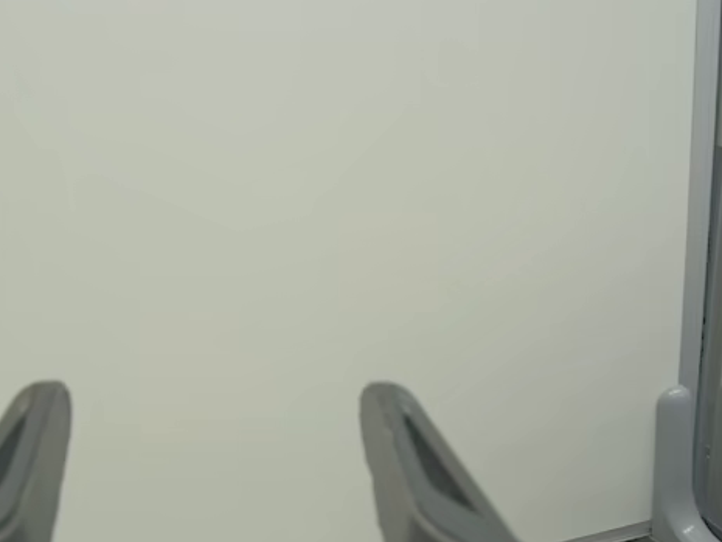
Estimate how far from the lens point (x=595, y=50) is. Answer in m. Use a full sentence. In this image, the depth of point (x=595, y=50) is roughly 0.755 m.
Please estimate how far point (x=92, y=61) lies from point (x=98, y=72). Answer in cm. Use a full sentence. Measured in 3D, the distance from point (x=92, y=61) to point (x=98, y=72) is 1.0 cm.
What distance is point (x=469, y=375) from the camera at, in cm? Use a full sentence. Relative to the camera, point (x=469, y=375) sits at a depth of 79.3 cm.
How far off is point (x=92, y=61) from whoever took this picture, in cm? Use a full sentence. From the lens, point (x=92, y=61) is about 61.1 cm away.
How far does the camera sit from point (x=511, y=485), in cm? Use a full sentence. The estimated depth of point (x=511, y=485) from the camera is 84.0 cm.
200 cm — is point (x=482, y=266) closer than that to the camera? yes
